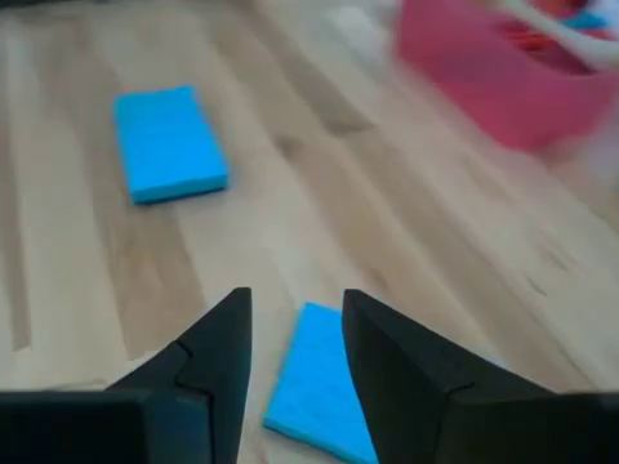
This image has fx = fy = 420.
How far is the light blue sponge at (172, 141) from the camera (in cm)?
28.5
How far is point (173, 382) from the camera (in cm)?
6.0
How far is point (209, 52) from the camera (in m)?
0.38
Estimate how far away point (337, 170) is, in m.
0.29
